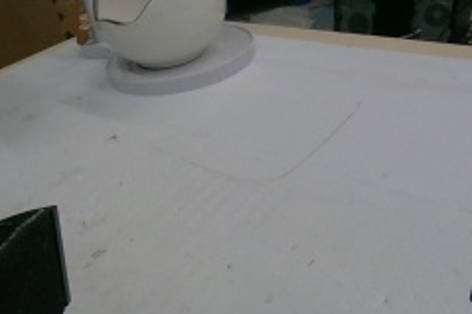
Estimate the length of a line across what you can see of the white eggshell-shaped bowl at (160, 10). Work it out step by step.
Physical size ~ 13.2 cm
Edge pixels: (95, 18), (222, 18)
Apparent size = 222 - 95 = 127 px
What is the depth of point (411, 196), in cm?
25.5
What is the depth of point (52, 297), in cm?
8.7
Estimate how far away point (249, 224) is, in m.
0.260
